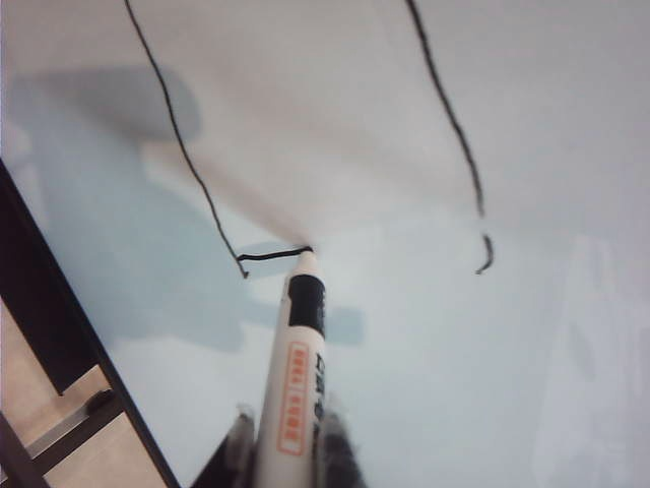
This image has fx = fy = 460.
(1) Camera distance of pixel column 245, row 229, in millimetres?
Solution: 200 millimetres
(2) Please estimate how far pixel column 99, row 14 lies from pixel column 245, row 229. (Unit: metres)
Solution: 0.107 metres
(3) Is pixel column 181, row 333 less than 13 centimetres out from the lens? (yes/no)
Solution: no
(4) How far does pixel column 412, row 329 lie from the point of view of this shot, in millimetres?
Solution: 177 millimetres
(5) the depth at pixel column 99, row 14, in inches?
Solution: 7.6 inches
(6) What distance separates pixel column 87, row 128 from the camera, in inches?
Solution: 8.9 inches
